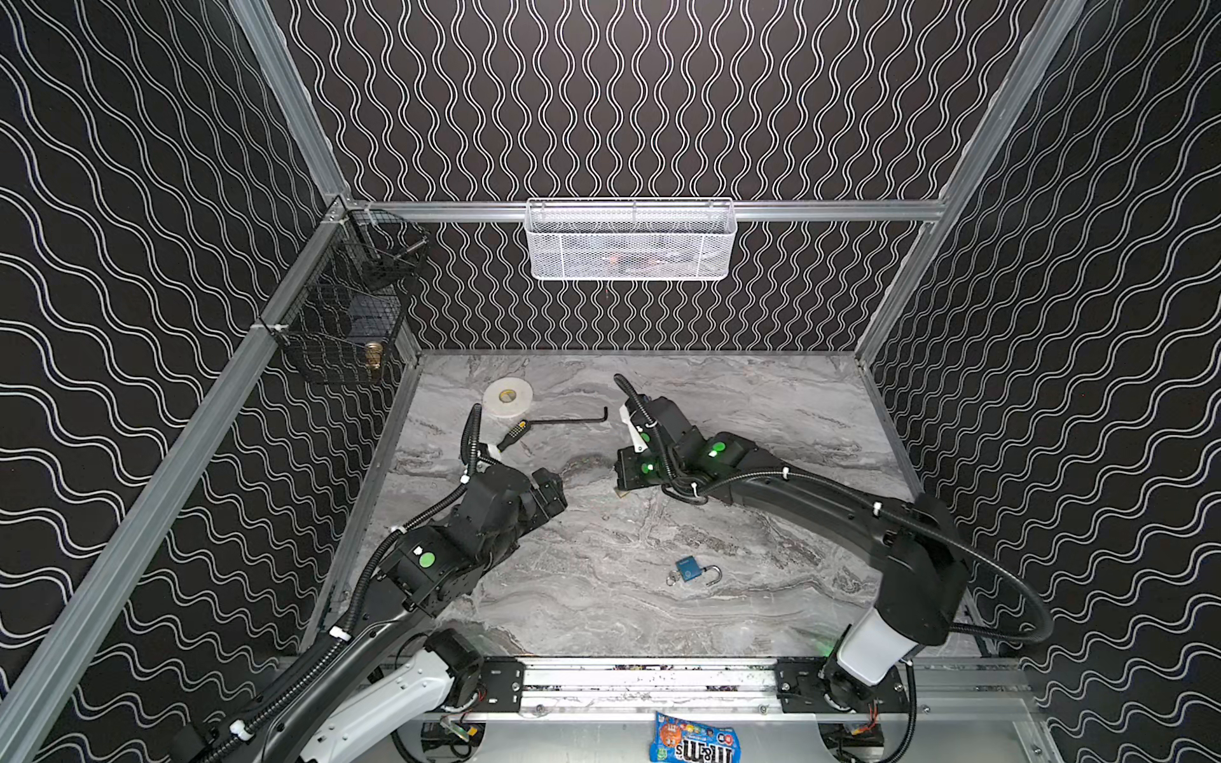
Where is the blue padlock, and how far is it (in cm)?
(689, 568), 86.8 cm
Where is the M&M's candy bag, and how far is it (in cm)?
(674, 739), 70.1 cm
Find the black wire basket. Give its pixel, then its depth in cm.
(341, 318), 95.6 cm
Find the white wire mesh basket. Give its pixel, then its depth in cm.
(626, 240), 61.5 cm
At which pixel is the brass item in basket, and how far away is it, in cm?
(374, 350), 82.1 cm
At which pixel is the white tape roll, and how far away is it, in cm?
(505, 397), 113.1 cm
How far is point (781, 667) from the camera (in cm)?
76.8
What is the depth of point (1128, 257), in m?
0.604
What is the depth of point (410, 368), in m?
1.246
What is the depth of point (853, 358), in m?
1.235
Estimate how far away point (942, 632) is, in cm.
44.8
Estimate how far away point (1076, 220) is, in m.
0.675
